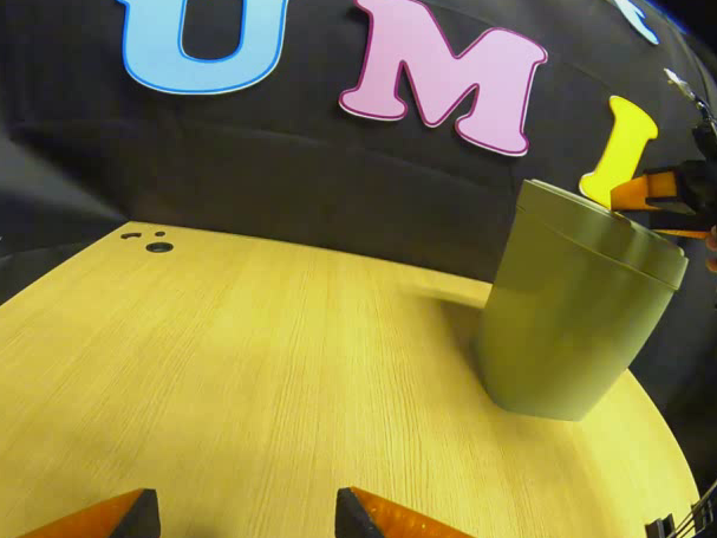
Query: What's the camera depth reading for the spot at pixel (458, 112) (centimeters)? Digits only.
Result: 61.6
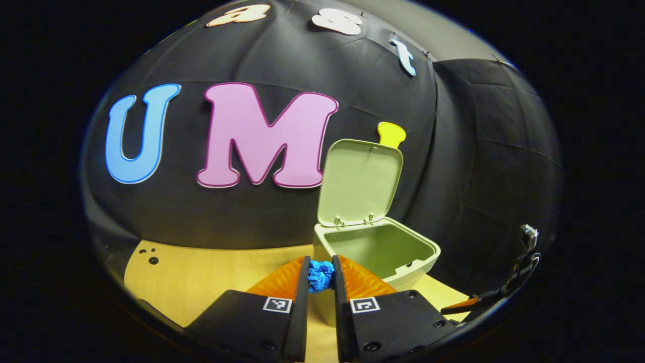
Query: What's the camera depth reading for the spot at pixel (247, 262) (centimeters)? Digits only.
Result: 46.9
